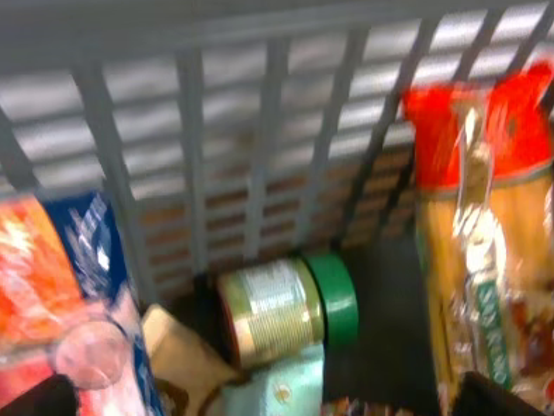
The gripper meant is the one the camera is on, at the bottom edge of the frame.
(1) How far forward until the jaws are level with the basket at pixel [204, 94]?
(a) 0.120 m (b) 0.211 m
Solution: (a)
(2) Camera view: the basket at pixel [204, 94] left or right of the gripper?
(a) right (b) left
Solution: (b)
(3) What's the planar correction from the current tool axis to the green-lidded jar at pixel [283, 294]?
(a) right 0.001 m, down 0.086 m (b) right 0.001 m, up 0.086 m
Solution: (a)
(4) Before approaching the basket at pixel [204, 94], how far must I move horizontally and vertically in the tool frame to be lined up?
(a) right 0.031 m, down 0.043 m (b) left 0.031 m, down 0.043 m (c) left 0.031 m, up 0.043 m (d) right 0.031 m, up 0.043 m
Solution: (c)
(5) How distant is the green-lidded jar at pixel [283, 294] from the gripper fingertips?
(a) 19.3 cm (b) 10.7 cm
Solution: (a)
